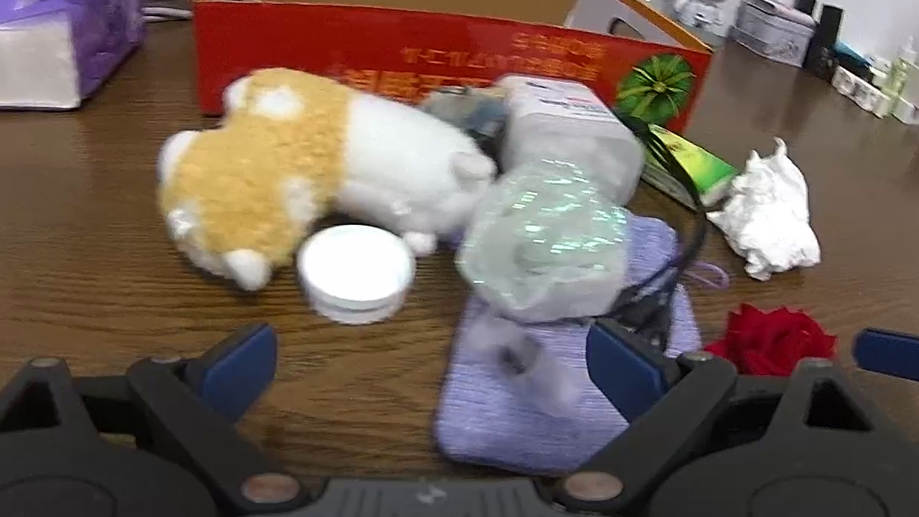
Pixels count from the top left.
For an observer opposite the camera and looking at it, does the white lid appear to the left of the lilac pouch? -> no
If the white lid stays put and the lilac pouch is nudged so they touch, which way is the lilac pouch nudged, right or left, as the camera sees it? -> left
